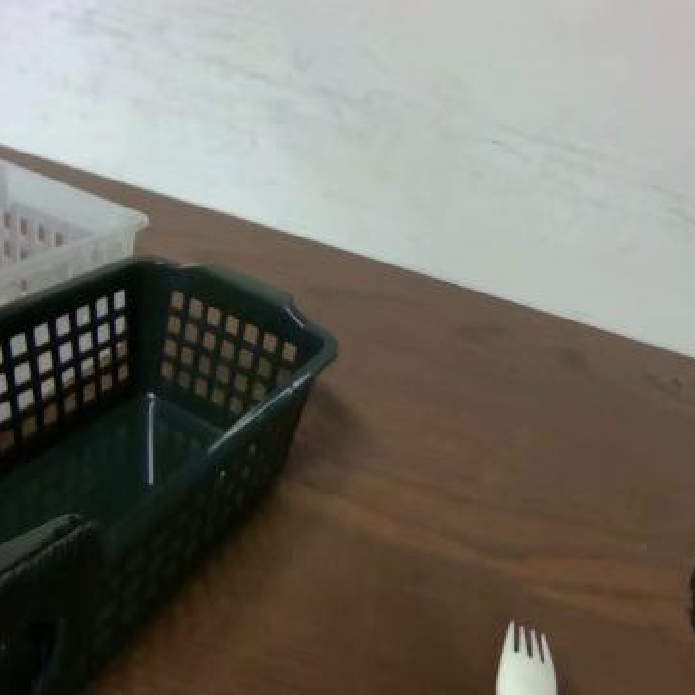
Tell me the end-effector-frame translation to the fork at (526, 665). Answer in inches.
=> The TCP reaches the fork at (526, 665) after a tool-frame translation of 2.3 in to the right, 6.9 in down and 4.8 in forward.
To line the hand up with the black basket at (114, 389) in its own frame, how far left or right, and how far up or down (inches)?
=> You'd move 6.3 in to the left and 3.8 in down.
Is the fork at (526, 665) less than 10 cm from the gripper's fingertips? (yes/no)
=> No.
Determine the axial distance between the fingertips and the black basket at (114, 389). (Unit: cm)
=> About 23.7 cm, forward only.
